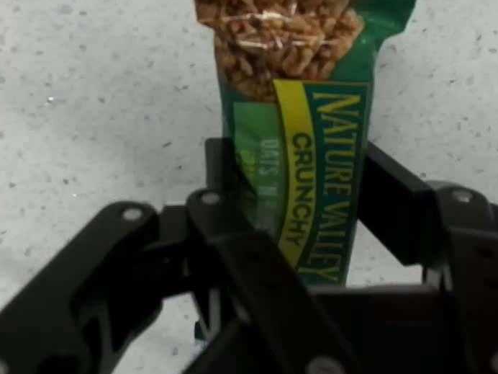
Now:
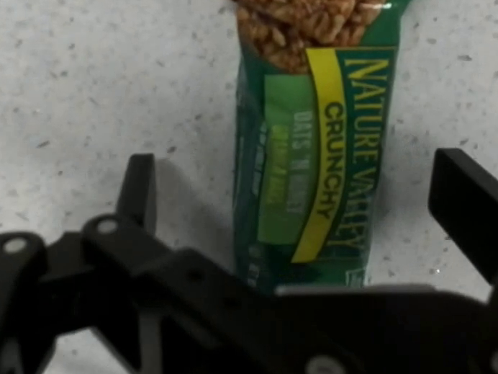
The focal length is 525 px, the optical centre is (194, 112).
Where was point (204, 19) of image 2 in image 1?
hidden
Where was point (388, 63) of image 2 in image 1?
moved
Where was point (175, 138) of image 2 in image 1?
hidden
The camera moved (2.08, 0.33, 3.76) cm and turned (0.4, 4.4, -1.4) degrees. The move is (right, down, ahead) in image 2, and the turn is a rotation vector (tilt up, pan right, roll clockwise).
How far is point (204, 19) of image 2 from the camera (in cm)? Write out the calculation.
Same point in image 1: hidden, so can't triangulate
Estimated depth ≈ 15.5 cm
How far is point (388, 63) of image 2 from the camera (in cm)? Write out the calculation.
Same point in image 1: it moved, so can't triangulate
Estimated depth ≈ 14.2 cm
